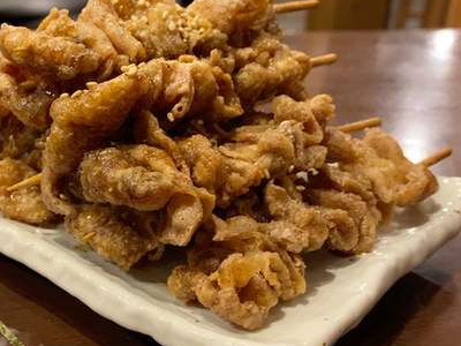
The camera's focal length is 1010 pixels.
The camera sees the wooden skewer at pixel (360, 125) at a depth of 15.2 in.
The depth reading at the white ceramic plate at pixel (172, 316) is 13.7 in.
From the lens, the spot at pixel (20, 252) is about 14.5 in away.
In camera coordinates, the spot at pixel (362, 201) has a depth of 14.5 in.
